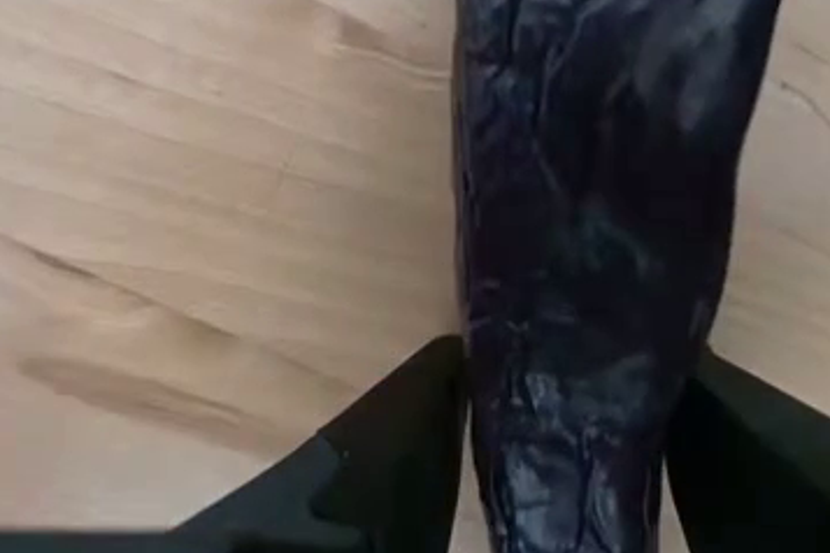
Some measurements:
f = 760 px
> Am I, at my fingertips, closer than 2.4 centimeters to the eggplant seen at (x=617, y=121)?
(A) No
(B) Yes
A
